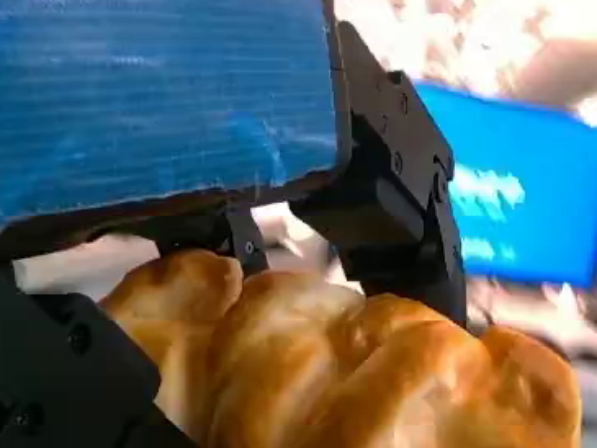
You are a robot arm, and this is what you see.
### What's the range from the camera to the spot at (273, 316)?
11.2 cm

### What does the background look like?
It is a bright, blurry, cluttered area with a blue panel or screen on the right.

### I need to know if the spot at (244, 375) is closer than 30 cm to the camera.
yes

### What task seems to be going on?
Picking up or moving bread

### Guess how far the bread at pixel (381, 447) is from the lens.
9.3 cm

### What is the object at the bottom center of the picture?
It is a golden-brown loaf of bread that looks braided.

